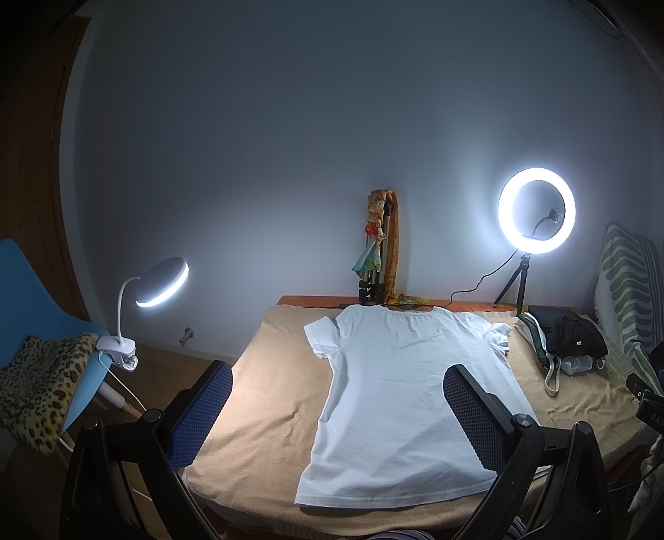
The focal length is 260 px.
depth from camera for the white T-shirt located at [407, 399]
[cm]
41.3

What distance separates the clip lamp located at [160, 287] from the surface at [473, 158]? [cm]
77.1

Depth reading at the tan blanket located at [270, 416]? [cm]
39.0

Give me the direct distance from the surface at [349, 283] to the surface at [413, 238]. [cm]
23.9

